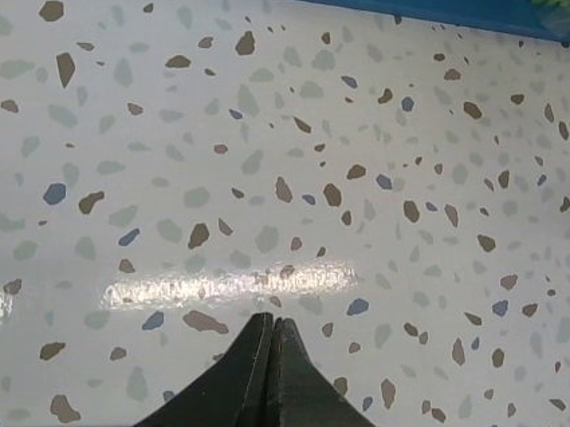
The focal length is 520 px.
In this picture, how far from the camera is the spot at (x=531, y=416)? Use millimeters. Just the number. 410
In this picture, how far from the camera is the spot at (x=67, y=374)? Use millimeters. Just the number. 311
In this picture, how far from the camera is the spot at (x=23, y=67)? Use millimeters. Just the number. 357
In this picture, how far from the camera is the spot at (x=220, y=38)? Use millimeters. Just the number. 415
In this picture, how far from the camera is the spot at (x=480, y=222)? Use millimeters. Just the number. 450
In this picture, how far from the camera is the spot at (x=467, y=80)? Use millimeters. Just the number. 492
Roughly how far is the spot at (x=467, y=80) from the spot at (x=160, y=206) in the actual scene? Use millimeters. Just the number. 313
